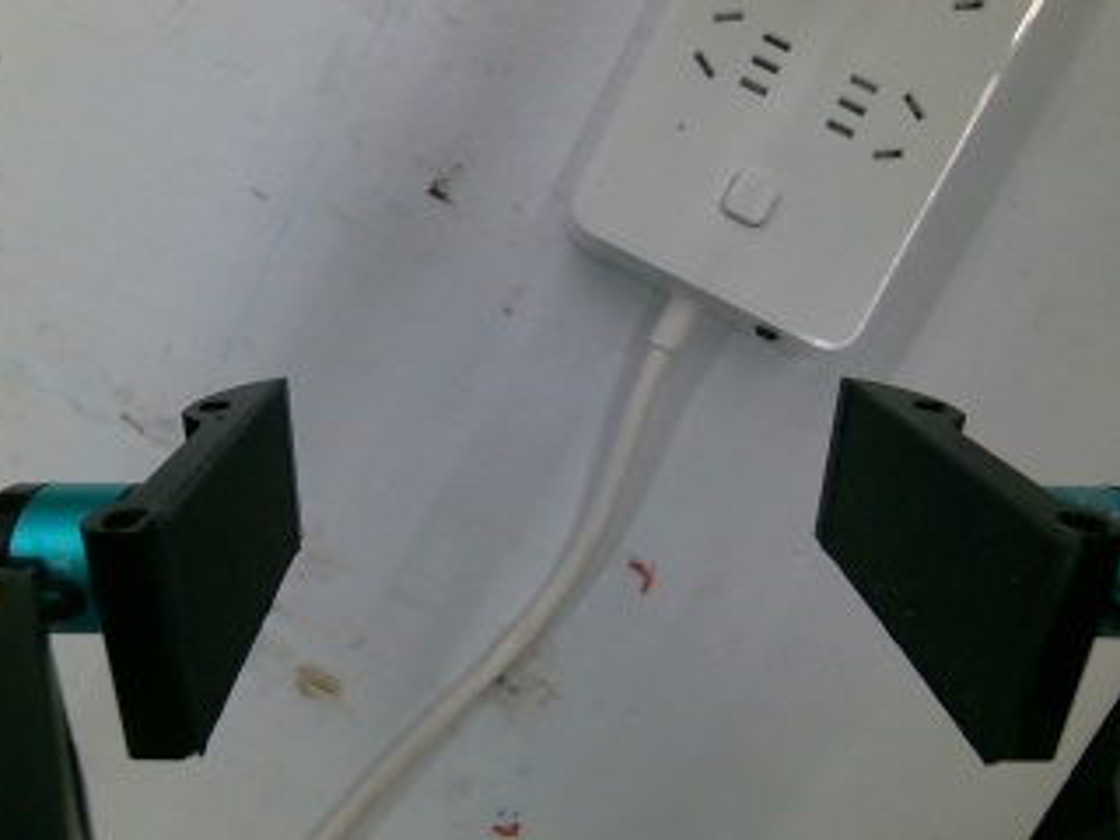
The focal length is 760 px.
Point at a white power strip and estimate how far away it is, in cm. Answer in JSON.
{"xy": [799, 110], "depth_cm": 19.8}
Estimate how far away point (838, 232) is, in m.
0.199
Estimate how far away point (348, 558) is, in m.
0.244
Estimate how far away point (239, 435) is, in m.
0.092
